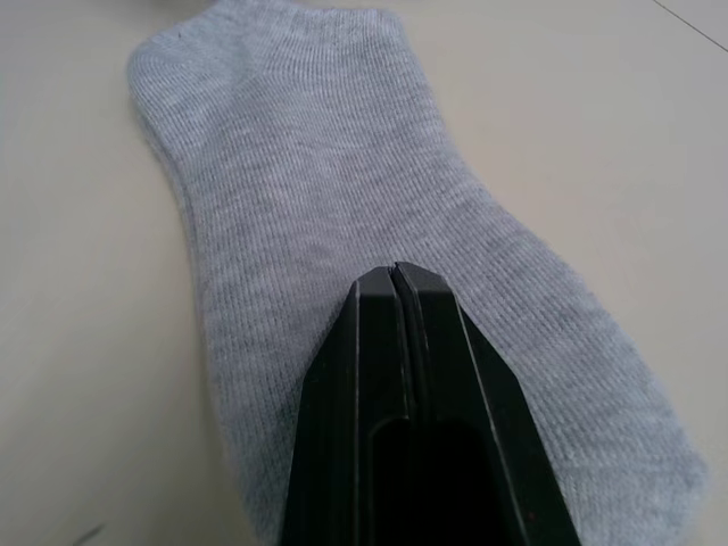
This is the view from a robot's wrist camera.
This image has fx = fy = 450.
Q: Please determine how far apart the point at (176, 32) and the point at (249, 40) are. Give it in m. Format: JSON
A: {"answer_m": 0.023}
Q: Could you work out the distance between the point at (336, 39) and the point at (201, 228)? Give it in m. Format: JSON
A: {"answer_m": 0.075}
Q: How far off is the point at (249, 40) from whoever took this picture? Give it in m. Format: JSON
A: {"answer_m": 0.133}
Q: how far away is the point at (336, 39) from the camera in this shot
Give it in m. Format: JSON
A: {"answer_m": 0.135}
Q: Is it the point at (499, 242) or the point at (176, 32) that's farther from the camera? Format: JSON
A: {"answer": "point at (176, 32)"}
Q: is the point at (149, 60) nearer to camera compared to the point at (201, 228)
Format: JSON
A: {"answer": false}
